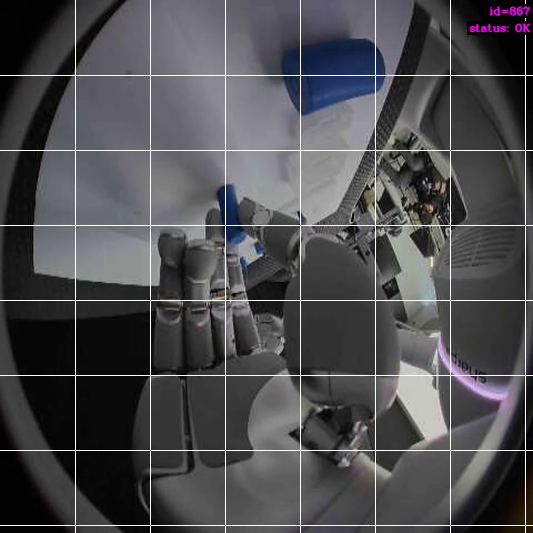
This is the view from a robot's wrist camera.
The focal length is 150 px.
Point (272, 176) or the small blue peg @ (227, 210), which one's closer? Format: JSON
{"value": "small blue peg @ (227, 210)"}
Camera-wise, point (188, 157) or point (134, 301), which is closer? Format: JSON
{"value": "point (188, 157)"}
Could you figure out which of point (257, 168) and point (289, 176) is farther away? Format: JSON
{"value": "point (289, 176)"}
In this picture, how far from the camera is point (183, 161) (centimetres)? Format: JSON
{"value_cm": 8.4}
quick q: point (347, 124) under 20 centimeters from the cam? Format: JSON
{"value": true}
